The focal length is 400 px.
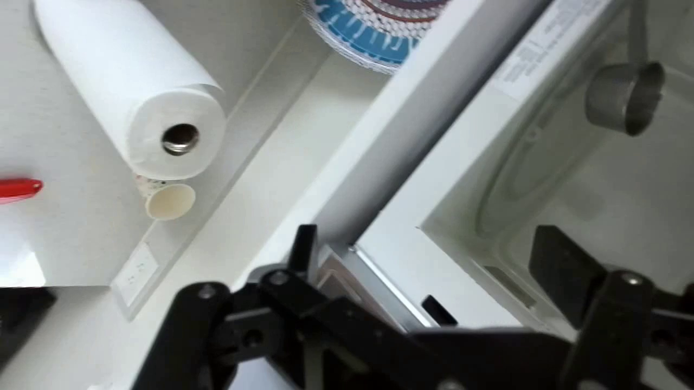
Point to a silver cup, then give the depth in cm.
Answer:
[623, 97], 27.5 cm

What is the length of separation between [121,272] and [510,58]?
91.6 cm

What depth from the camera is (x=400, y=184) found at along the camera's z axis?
0.333 metres

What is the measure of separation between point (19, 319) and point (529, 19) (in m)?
1.216

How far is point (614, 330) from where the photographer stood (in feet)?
0.288

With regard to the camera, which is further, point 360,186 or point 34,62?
point 34,62

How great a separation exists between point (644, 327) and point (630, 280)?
30 mm

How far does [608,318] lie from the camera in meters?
0.092

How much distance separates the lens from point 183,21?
25.49 inches

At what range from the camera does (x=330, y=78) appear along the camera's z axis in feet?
2.468

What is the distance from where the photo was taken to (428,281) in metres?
0.285

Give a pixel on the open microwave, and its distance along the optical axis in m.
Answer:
[419,270], 0.289 m

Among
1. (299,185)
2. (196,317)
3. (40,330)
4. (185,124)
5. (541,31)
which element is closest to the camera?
(196,317)

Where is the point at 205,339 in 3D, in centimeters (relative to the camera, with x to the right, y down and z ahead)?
(-3.3, 3.3, 9.0)

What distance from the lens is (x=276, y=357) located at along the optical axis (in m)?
0.114

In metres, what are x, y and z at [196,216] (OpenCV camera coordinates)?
(-0.320, 0.043, 0.829)

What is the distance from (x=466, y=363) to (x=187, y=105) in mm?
400

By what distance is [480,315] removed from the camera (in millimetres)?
268

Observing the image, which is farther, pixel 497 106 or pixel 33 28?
pixel 33 28
